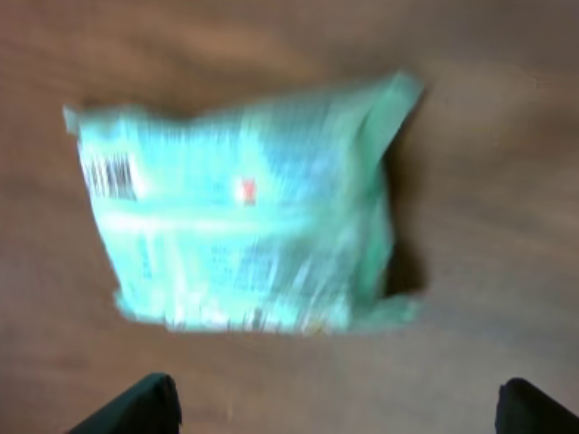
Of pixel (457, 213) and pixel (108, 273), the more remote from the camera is pixel (108, 273).
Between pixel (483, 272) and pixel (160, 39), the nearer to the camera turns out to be pixel (483, 272).
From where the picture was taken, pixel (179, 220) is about 5.9 in away.
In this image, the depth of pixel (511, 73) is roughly 4.7 in.
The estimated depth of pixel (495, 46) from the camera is 4.7 in.
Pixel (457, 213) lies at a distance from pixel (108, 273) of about 5.9 in.
